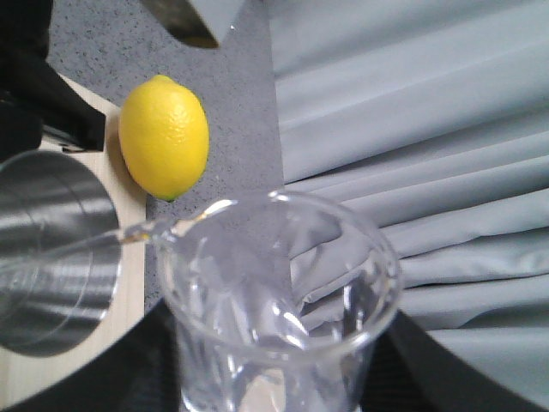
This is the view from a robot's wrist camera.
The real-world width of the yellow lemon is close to 6.5 centimeters.
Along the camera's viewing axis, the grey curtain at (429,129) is 59.0 centimeters out.
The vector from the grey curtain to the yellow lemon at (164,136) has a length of 42.7 centimeters.
